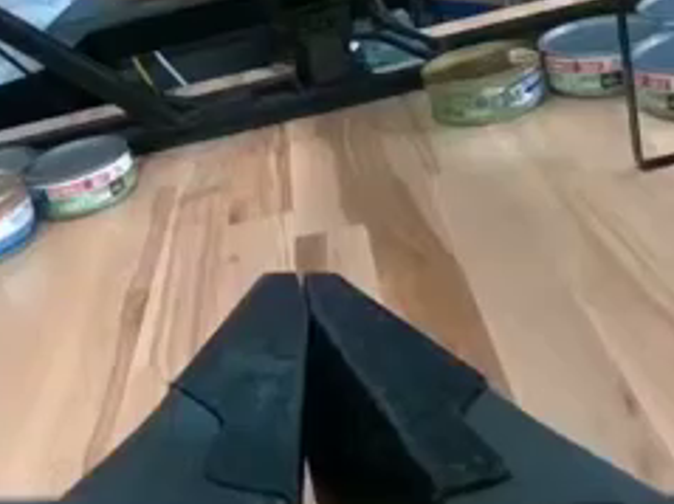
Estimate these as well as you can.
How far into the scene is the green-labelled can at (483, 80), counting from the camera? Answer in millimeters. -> Around 645 mm
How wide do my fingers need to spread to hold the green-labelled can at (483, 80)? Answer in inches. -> Around 3.1 in
